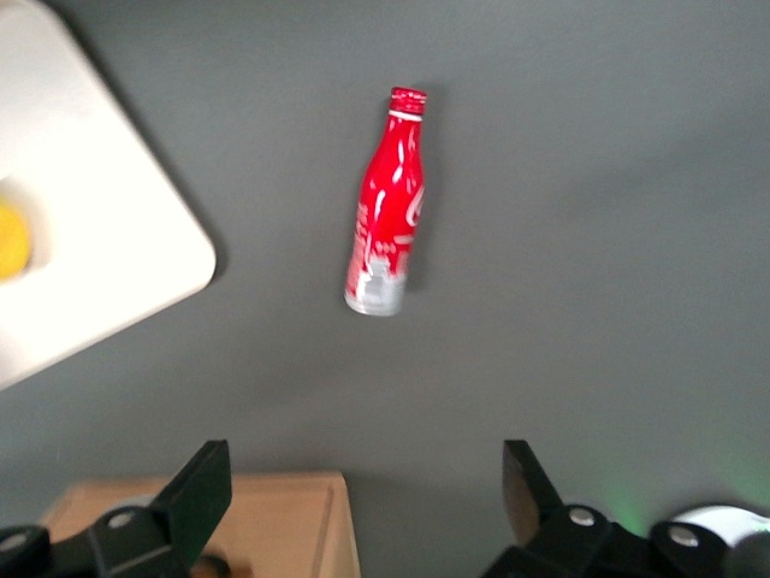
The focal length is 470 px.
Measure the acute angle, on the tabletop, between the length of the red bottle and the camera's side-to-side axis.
80 deg
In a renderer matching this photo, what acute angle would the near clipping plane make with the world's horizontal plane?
22 deg
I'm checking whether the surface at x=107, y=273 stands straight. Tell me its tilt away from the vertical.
89 deg
